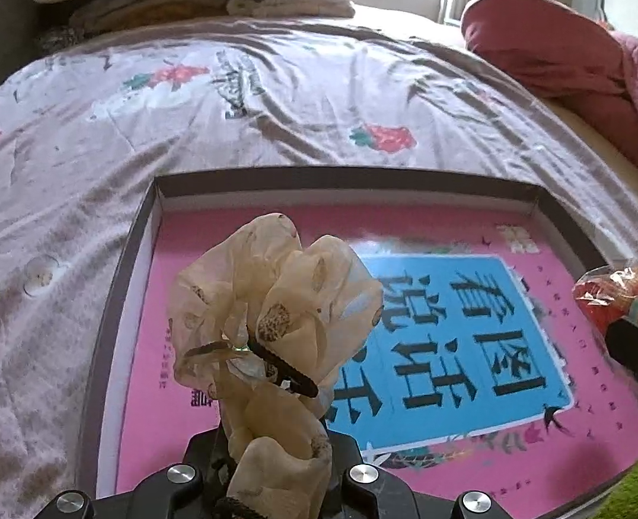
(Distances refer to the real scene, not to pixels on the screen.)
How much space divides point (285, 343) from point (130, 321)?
109mm

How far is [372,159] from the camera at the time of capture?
308 millimetres

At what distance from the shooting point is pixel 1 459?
0.10 m

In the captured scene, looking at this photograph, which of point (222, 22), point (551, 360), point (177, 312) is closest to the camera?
point (177, 312)

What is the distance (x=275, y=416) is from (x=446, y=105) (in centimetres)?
45.2

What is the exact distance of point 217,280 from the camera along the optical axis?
92 mm

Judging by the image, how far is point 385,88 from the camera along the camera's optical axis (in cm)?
43.1

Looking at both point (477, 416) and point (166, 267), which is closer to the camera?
point (477, 416)

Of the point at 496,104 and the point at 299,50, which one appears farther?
the point at 299,50

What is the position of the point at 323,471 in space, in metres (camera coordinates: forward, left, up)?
(0.075, -0.002, -0.049)

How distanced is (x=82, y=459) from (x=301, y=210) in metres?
0.19

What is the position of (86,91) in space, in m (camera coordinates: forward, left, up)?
(0.386, 0.302, 0.243)

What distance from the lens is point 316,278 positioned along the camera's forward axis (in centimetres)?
9.4

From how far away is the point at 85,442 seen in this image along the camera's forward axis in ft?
0.32

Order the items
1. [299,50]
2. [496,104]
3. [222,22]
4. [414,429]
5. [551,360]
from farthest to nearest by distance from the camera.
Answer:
[222,22] > [299,50] > [496,104] > [551,360] > [414,429]

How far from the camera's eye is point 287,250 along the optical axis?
0.10 meters

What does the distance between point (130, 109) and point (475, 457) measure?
425 millimetres

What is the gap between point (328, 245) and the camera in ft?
0.34

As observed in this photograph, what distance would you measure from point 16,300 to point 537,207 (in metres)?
0.38

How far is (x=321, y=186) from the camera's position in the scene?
0.790ft

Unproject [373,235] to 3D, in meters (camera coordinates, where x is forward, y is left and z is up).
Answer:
(0.230, -0.035, 0.015)

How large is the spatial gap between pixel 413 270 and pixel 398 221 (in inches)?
1.77
